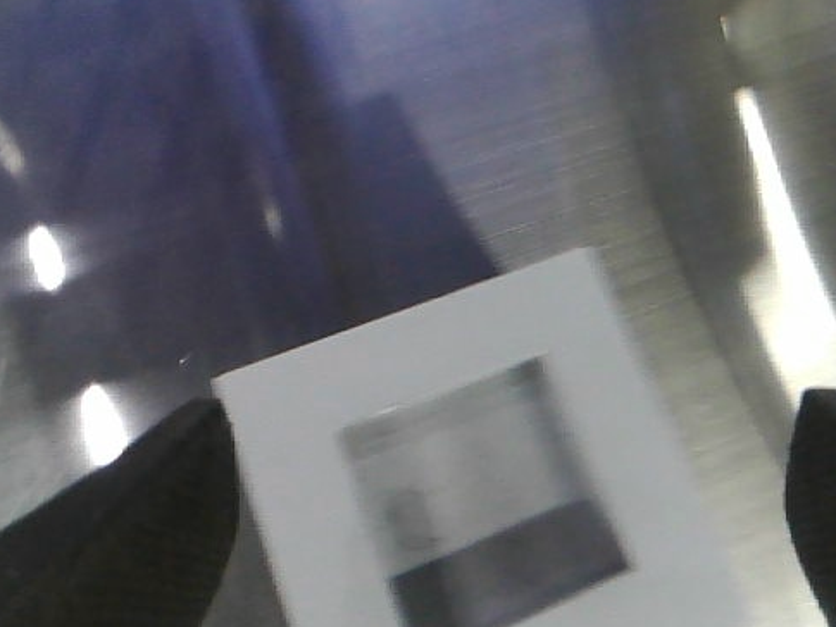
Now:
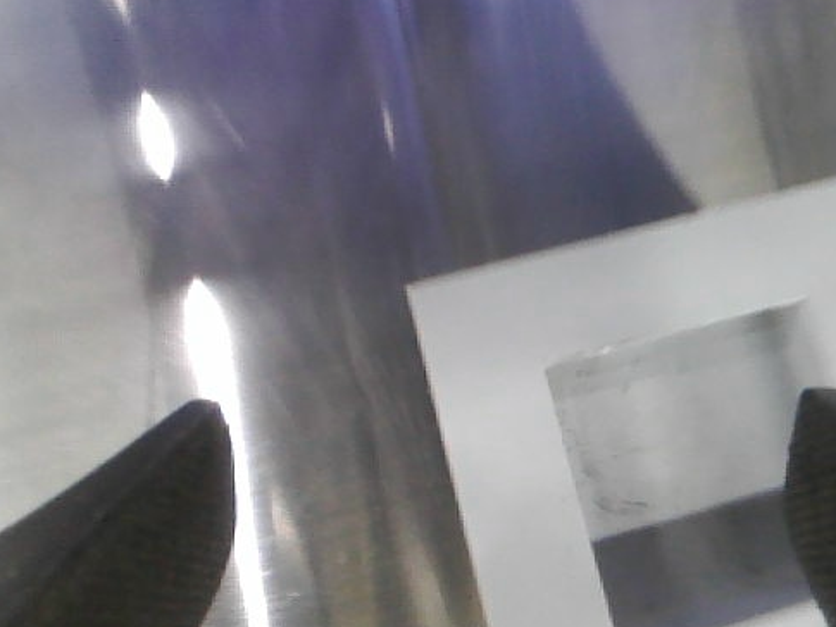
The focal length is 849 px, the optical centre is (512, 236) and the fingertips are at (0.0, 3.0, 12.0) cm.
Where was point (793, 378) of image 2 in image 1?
[551, 419]
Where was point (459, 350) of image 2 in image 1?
[265, 425]
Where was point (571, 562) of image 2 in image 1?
[369, 597]
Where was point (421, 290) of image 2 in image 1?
[232, 378]
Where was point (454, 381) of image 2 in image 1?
[263, 452]
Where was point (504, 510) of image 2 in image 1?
[310, 559]
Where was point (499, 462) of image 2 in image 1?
[303, 518]
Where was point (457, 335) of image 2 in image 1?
[263, 412]
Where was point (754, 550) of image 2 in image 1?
[528, 565]
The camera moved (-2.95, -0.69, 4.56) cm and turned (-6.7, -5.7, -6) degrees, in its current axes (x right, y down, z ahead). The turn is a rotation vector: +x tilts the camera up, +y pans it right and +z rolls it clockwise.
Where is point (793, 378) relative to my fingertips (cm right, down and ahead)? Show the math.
Same point in image 1: (551, 419)
Lens distortion: small
Corrected for the turn = (551, 419) rotated by (6.7, 5.7, 6) degrees = (621, 326)
Disparity in x = 621 - 793 = -172 px
Pixels from centre = 621 - 512 = 109 px
Depth = (focal length * move right - pixels from centre * move ahead) / disparity = (849 * (-2.95) - 109 * 4.56) / (-172) = (-2504.55 - 497.04) / (-172) = -3001.59 / (-172) = 17.5 cm
Right of the camera = (x - centre x) * depth / focal length = (793 - 512) * 17.5 / 849 = 5.8 cm
Down from the camera = (y - centre y) * depth / focal length = (378 - 236) * 17.5 / 849 = 2.9 cm
Offset = (right, down, depth) - fingertips = (5.8, 2.9, 17.5) - (0.0, 3.0, 12.0) = (5.8, -0.1, 5.5) cm
Between the fingers? no
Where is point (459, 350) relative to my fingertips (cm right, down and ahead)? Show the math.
Same point in image 1: (265, 425)
Lens distortion: small
Corrected for the turn = (265, 425) rotated by (6.7, 5.7, 6) degrees = (345, 299)
Disparity in x = 345 - 459 = -114 px
Pixels from centre = 345 - 512 = -167 px
Depth = (focal length * move right - pixels from centre * move ahead) / disparity = (849 * (-2.95) - (-167) * 4.56) / (-114) = (-2504.55 - (-761.52)) / (-114) = -1743.03 / (-114) = 15.3 cm
Right of the camera = (x - centre x) * depth / focal length = (459 - 512) * 15.3 / 849 = -1.0 cm
Down from the camera = (y - centre y) * depth / focal length = (350 - 236) * 15.3 / 849 = 2.1 cm
Offset = (right, down, depth) - fingertips = (-1.0, 2.1, 15.3) - (0.0, 3.0, 12.0) = (-1.0, -0.9, 3.3) cm
Between the fingers? no
